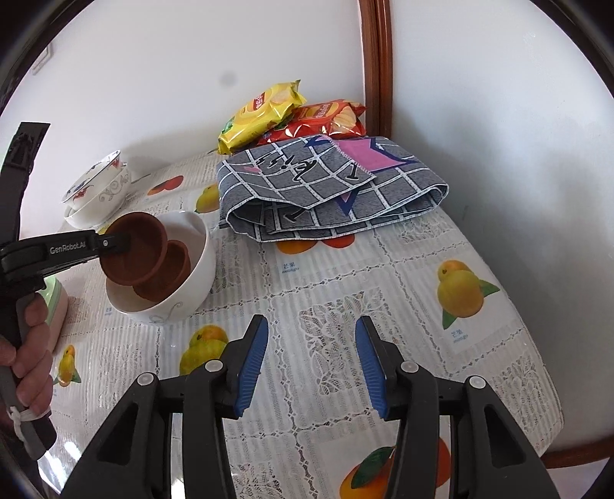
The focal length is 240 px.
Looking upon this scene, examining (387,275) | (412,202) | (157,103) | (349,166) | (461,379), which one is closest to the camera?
(461,379)

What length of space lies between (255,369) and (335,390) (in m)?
0.097

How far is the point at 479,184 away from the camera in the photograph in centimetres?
31.7

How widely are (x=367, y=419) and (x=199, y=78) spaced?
628 mm

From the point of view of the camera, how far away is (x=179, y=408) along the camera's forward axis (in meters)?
0.062

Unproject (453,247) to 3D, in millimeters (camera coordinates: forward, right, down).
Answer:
(232, 159, -16)

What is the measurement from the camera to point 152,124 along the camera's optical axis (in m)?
0.389

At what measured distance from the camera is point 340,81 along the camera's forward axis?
448mm

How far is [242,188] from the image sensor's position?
22.1 cm

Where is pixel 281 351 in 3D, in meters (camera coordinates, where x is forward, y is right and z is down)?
(0.183, -0.025, 0.073)

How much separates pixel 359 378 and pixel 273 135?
16.10 inches

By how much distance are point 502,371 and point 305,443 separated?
0.574ft

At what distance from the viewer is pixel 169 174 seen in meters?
0.425

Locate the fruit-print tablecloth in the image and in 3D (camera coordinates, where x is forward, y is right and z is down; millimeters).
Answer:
(422,306), at (195, 99, 40)

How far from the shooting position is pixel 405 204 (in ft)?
0.813

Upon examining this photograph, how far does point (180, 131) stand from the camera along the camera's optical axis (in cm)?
42.9

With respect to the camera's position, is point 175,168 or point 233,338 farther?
point 175,168

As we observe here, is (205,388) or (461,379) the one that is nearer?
(205,388)
